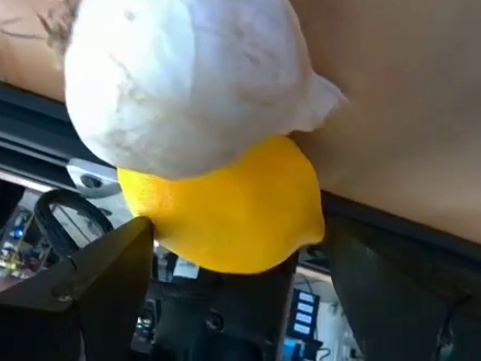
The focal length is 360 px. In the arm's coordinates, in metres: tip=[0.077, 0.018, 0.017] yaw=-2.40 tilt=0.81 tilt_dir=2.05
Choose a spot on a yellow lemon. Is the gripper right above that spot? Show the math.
Yellow lemon: at (230, 213)
Going straight down, the gripper lands at: (268, 127)
Error right in the image ≈ -0.004 m
Error up in the image ≈ 0.019 m, ignoring height (the point only appears below the landing spot because of the viewpoint)
Image right, in the arm's axes = (cos(yaw), sin(yaw)) = (cos(-2.40), sin(-2.40)) = (-0.737, -0.675)
Image up, in the arm's axes = (-sin(yaw), cos(yaw)) = (0.675, -0.737)
Move = error right × image right + error up × image up = -0.004 × (-0.737, -0.675) + 0.019 × (0.675, -0.737) = (0.016, -0.011) m
New position = tip + move = (0.077, 0.018) + (0.016, -0.011) = (0.093, 0.007) m
Distance to move = √(0.016² + (-0.011)²) = 0.019 m
Lined up (within 0.02 m)? 0.019 < 0.02, so yes
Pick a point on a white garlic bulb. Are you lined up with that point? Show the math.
White garlic bulb: at (186, 65)
Going straight down, the gripper lands at: (268, 127)
Error right in the image ≈ -0.013 m
Error up in the image ≈ 0.070 m
Image right, in the arm's axes = (cos(yaw), sin(yaw)) = (cos(-2.40), sin(-2.40)) = (-0.737, -0.675)
Image up, in the arm's axes = (-sin(yaw), cos(yaw)) = (0.675, -0.737)
Move = error right × image right + error up × image up = -0.013 × (-0.737, -0.675) + 0.070 × (0.675, -0.737) = (0.057, -0.043) m
New position = tip + move = (0.077, 0.018) + (0.057, -0.043) = (0.134, -0.025) m
Distance to move = √(0.057² + (-0.043)²) = 0.071 m
Lined up (within 0.02 m)? 0.071 ≥ 0.02, so no
